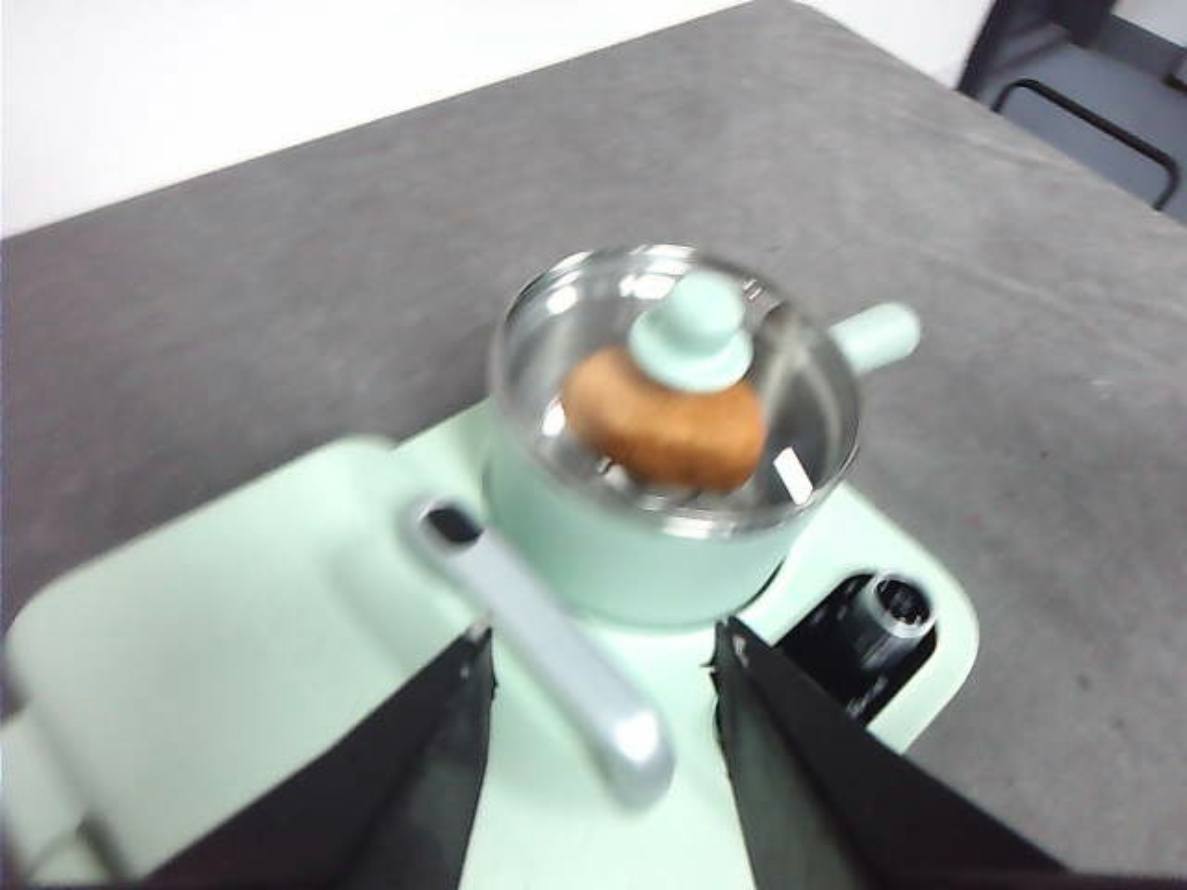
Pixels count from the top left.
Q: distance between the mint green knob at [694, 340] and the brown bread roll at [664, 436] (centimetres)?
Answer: about 4.7cm
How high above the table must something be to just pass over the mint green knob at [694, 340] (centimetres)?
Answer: about 18.6cm
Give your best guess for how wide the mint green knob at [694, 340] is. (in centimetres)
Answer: about 4.5cm
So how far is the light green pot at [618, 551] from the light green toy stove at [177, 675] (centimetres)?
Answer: about 16.5cm
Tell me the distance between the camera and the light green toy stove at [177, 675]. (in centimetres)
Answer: about 30.1cm
